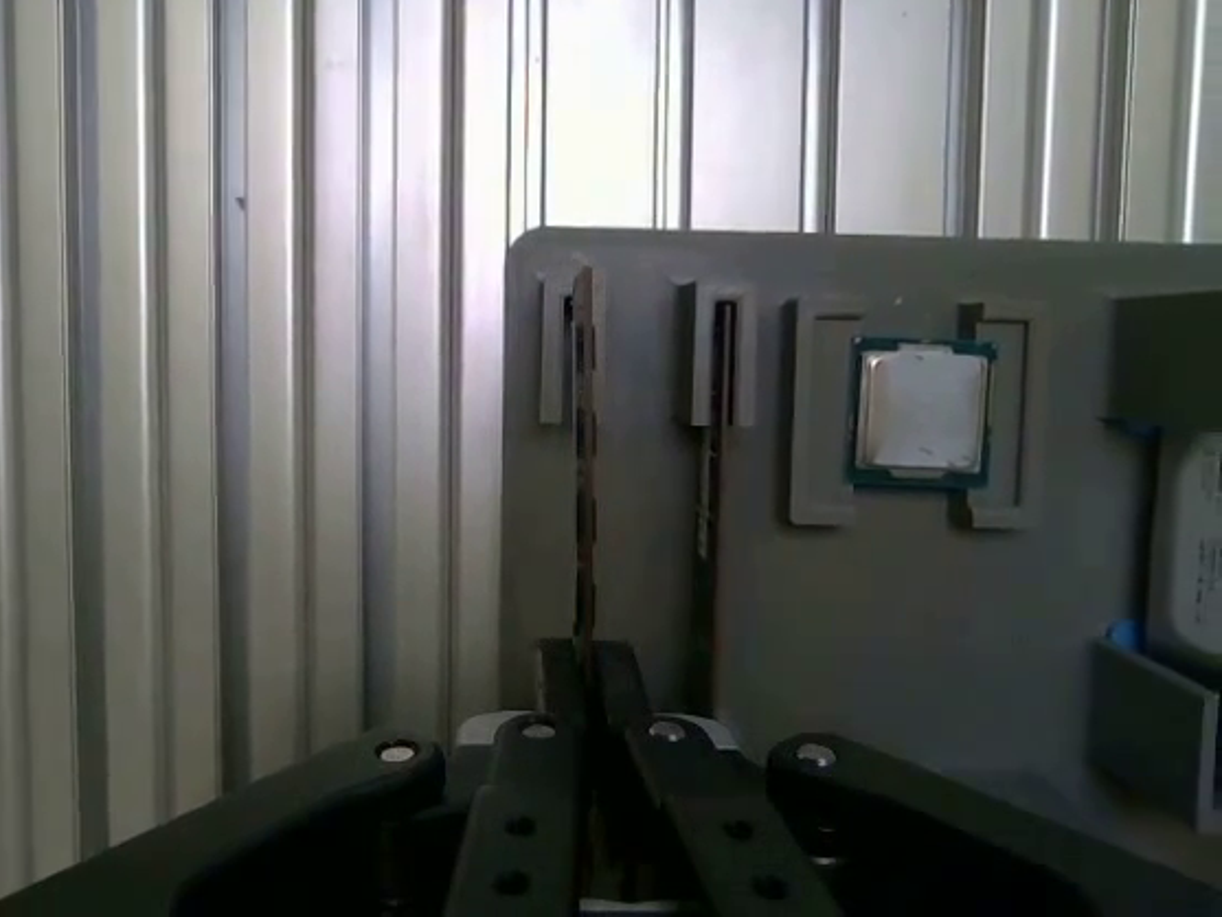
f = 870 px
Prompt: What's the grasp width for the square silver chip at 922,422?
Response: 3.2 cm

